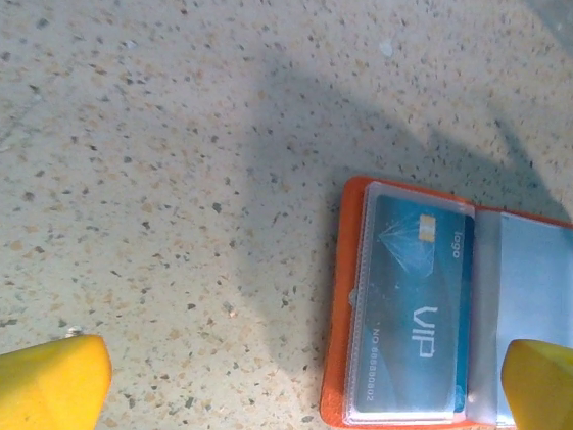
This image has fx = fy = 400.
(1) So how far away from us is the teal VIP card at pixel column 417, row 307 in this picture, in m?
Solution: 0.164 m
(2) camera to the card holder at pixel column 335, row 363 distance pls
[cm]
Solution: 15.5 cm
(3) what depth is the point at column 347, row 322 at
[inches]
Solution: 6.2 in
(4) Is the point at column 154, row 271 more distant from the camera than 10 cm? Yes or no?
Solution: yes
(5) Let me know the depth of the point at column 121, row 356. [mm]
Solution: 145 mm
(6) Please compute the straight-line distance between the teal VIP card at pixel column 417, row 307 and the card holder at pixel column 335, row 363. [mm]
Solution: 41 mm
